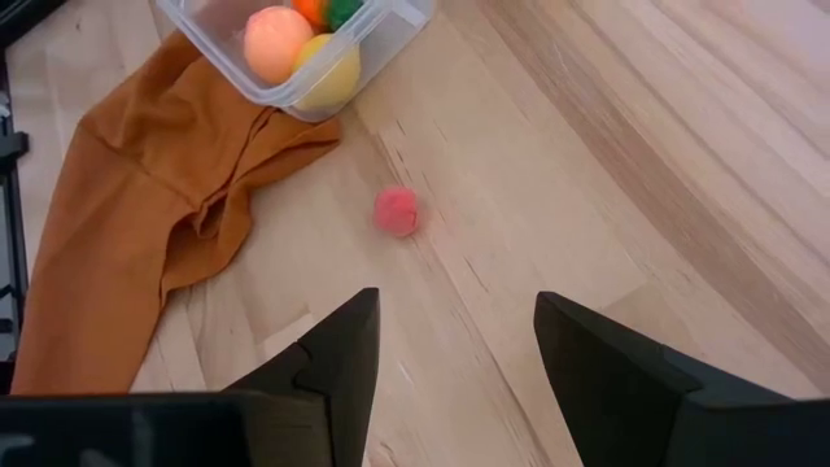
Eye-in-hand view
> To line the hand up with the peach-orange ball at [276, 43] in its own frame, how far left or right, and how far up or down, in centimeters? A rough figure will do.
left by 10 centimeters; up by 8 centimeters
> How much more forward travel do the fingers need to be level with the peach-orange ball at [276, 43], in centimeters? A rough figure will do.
roughly 23 centimeters
